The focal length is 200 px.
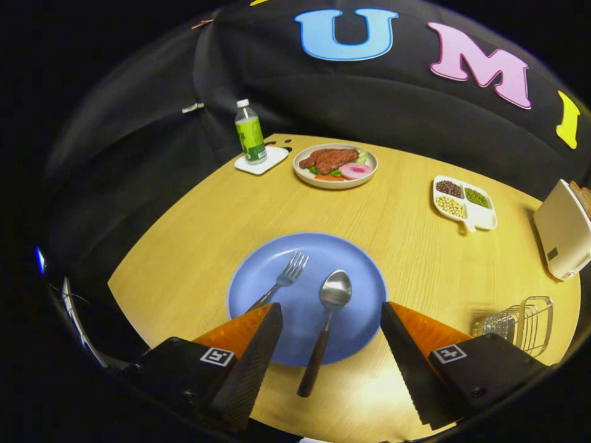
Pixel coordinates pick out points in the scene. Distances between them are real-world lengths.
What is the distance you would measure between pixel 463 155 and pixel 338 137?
43.5 cm

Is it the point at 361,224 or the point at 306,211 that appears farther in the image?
the point at 306,211

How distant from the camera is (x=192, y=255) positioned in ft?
1.096

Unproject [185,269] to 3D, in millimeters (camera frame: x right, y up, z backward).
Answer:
(-200, -92, -313)

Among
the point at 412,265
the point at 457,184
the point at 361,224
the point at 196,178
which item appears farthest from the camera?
the point at 196,178

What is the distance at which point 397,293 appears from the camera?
8.96 inches

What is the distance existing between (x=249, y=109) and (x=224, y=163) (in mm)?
562

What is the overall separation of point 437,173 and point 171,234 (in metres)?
0.670

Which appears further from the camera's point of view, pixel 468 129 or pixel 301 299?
pixel 468 129

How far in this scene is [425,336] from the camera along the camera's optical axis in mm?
75

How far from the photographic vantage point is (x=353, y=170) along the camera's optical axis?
17.49 inches

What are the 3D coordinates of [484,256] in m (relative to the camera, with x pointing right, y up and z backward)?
(0.322, -0.067, -0.229)

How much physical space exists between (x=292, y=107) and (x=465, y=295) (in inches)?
30.83

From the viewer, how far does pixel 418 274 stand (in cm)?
24.1

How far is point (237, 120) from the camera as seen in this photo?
449mm

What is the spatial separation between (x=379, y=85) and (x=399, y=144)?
0.768 ft

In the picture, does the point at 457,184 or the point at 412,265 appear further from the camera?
the point at 457,184

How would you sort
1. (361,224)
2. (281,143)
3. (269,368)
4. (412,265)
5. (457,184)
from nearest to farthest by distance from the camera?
(269,368) → (412,265) → (361,224) → (457,184) → (281,143)

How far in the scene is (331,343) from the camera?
0.628 ft

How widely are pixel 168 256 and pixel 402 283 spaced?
417mm

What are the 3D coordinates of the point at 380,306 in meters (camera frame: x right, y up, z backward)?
(0.098, -0.117, -0.206)

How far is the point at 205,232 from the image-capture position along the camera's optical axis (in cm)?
37.1

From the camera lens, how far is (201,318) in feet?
0.796
